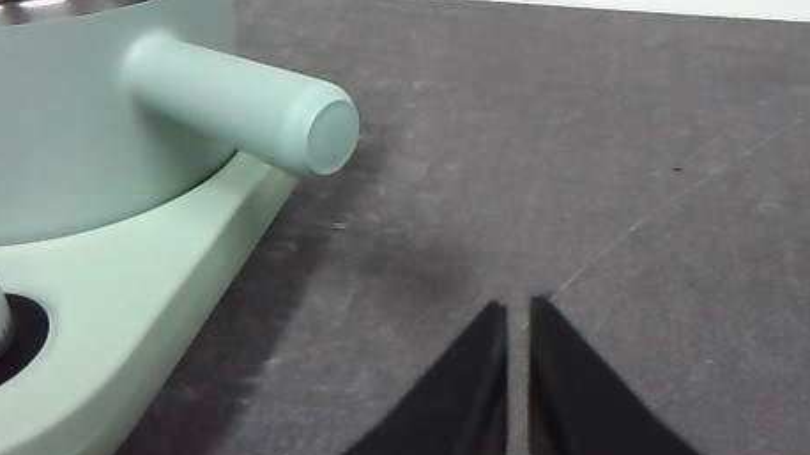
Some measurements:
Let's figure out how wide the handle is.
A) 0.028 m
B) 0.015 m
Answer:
A) 0.028 m
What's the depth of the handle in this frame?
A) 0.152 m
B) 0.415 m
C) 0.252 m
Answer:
C) 0.252 m
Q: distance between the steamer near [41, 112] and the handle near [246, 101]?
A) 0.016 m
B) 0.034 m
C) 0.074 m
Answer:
C) 0.074 m
